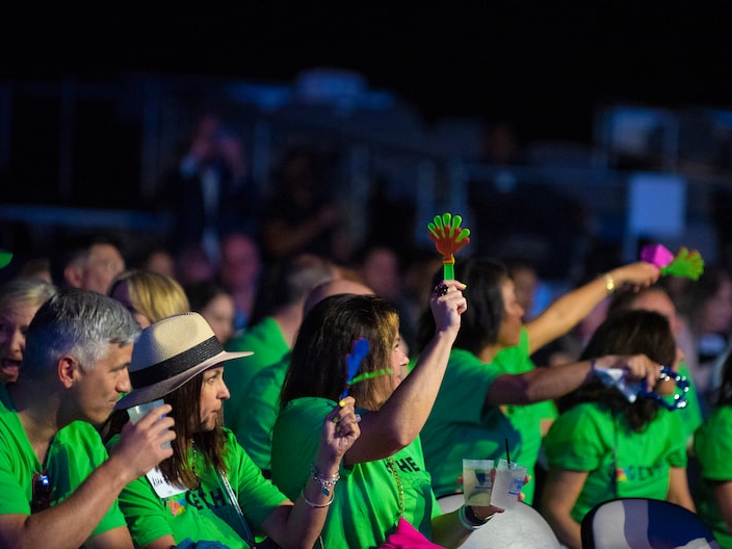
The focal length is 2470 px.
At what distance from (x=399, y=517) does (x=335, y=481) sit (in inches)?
24.1

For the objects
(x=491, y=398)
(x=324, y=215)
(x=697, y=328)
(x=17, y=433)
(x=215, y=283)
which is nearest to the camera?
(x=17, y=433)

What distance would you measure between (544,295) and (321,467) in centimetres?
1331

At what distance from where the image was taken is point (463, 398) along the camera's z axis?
10.2m

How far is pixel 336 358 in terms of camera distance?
26.5 ft

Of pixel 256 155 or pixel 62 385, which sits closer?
pixel 62 385

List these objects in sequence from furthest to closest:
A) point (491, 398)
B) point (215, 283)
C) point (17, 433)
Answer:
point (215, 283) > point (491, 398) > point (17, 433)

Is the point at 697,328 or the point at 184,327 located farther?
the point at 697,328

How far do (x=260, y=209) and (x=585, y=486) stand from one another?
11.1m

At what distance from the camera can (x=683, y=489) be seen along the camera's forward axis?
1117 centimetres

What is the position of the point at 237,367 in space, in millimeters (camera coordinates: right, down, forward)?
(-623, 452, 11976)

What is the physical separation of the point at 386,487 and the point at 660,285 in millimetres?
6775

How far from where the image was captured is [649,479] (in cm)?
1076

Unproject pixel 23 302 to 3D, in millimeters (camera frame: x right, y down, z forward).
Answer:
(-1378, 111, 9920)

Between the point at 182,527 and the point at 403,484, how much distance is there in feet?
2.83

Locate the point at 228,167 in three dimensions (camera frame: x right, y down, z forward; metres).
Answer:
(-1.18, -0.91, 21.04)

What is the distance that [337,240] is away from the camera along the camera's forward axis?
2153 cm

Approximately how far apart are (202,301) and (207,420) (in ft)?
18.0

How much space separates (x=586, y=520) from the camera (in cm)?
915

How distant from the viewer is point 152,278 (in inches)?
430

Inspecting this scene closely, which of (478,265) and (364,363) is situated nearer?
(364,363)

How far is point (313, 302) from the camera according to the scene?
432 inches

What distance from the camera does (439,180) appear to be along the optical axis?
22220mm
